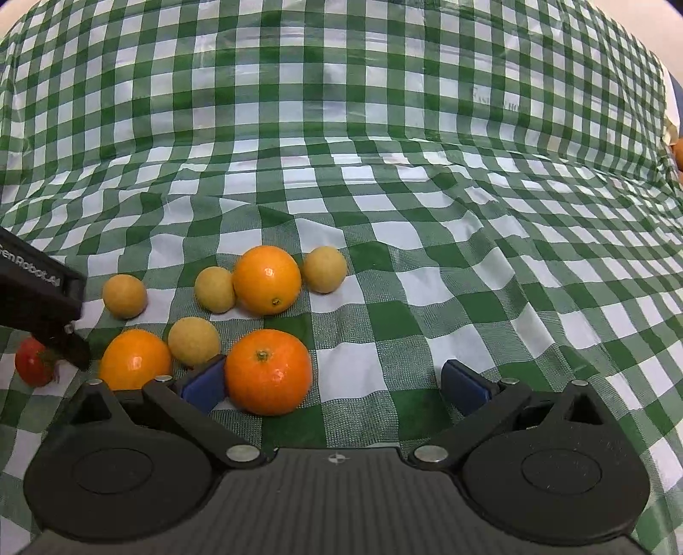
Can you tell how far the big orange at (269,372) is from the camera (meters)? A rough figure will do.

0.12 m or so.

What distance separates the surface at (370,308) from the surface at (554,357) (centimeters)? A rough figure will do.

I get 11 cm.

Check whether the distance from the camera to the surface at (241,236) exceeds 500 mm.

no

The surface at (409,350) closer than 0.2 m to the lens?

yes

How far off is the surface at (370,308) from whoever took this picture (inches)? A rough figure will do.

I'd say 7 in.

